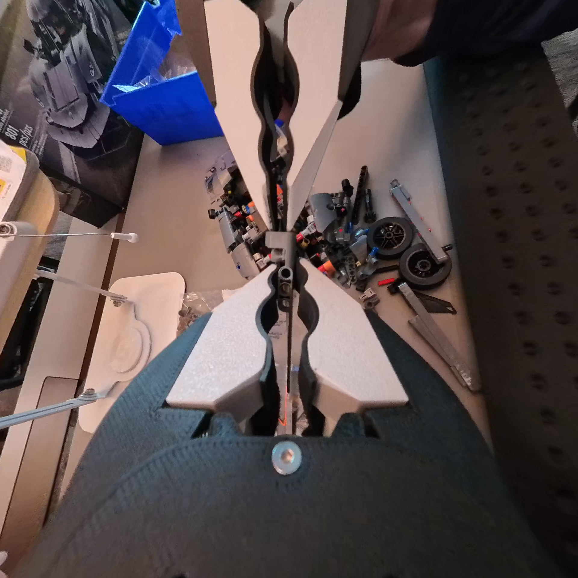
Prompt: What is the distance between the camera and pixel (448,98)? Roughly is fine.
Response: The depth of pixel (448,98) is 25 cm.

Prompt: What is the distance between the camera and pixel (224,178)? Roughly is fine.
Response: The depth of pixel (224,178) is 31 cm.

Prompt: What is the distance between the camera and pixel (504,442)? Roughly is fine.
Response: The depth of pixel (504,442) is 17 cm.

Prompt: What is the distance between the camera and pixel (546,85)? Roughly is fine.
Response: The depth of pixel (546,85) is 22 cm.

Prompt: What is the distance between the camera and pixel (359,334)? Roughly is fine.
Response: The depth of pixel (359,334) is 8 cm.

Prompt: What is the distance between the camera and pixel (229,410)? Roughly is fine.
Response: The depth of pixel (229,410) is 6 cm.

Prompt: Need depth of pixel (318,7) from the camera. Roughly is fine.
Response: Pixel (318,7) is at a depth of 10 cm.

